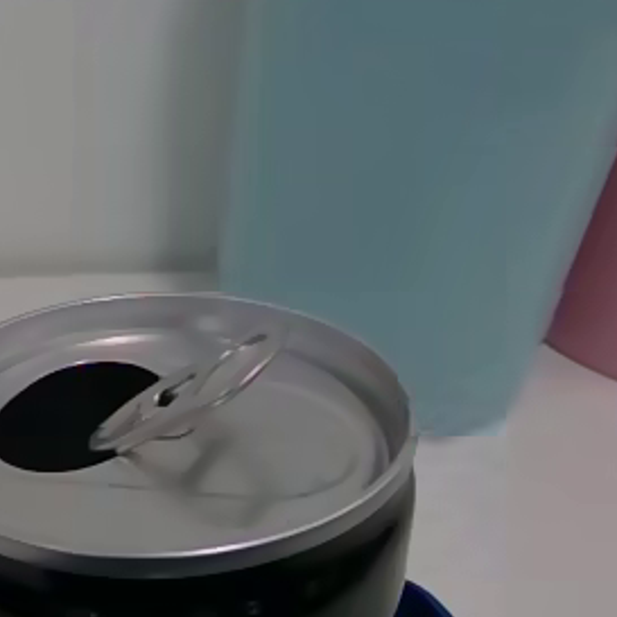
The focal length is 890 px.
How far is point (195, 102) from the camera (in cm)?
43.4
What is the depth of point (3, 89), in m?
0.410
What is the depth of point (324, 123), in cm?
31.7
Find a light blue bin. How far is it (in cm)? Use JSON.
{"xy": [435, 89], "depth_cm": 29.3}
